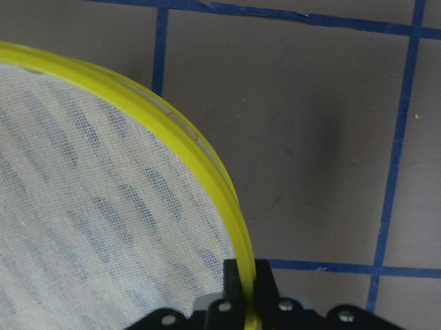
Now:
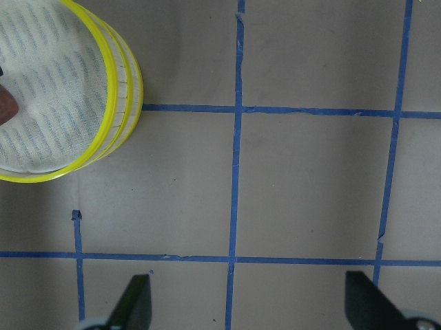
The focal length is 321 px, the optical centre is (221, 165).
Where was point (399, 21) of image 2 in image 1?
[386, 144]
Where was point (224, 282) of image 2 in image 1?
out of view
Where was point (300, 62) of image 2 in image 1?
[241, 194]
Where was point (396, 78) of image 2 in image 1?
[378, 221]
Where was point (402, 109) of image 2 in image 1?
[384, 264]
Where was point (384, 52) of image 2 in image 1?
[362, 186]
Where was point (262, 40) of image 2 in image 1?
hidden
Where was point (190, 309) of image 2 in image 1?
out of view
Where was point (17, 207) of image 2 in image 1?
out of view
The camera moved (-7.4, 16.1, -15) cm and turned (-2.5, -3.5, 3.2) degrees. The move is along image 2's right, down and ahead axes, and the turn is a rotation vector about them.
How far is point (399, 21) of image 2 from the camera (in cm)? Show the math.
In image 1: (386, 144)
Lens distortion: small
Without the rotation = (386, 144) rotated by (2.5, 3.5, -3.2) degrees = (411, 119)
Disparity in y = 119 - 21 = 98 px
Pixels from centre = 119 - 165 = -46 px
Depth = (focal length * move down - pixels from centre * move ahead) / disparity = (321 * 16.1 - (-46) * (-15)) / 98 = (5168.1 - 690) / 98 = 4478.1 / 98 = 45.7 cm
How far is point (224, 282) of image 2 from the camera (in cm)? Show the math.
In image 1: out of view, so can't triangulate
Depth ~ 52.0 cm
